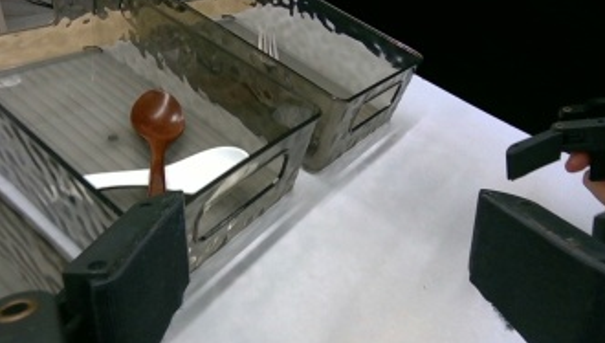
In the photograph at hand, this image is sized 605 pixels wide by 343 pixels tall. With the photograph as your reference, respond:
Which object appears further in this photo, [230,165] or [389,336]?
[230,165]

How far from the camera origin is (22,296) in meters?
0.061

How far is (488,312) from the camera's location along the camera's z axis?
282 mm

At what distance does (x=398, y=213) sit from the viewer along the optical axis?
335mm

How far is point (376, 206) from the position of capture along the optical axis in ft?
1.098

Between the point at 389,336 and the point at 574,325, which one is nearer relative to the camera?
the point at 574,325

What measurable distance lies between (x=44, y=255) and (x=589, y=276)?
0.185m

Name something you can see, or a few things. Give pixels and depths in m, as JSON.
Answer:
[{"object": "wooden spoon", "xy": [154, 129], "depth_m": 0.304}]

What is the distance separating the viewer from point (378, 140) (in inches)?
16.03

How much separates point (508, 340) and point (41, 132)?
14.56 inches

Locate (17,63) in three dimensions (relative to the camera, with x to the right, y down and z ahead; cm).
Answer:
(-25.0, -9.5, 34.5)

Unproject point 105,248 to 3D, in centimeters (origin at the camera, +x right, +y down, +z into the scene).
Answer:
(-3.5, 1.4, 6.9)

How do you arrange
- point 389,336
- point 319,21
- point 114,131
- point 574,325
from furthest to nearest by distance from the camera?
point 319,21, point 114,131, point 389,336, point 574,325

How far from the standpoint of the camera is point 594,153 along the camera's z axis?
0.269m

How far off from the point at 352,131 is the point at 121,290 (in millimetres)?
303

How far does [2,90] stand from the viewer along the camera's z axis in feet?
1.041

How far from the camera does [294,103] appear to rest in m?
0.285

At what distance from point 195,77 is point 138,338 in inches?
11.67
